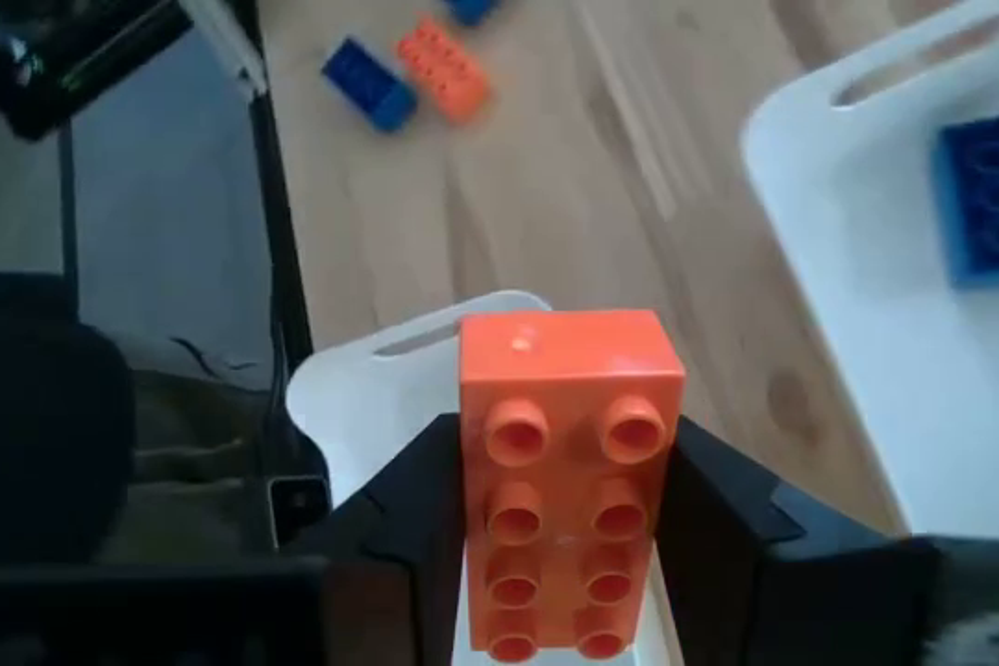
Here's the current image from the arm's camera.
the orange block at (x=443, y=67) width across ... 3 centimetres.
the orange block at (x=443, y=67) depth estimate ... 36 centimetres.
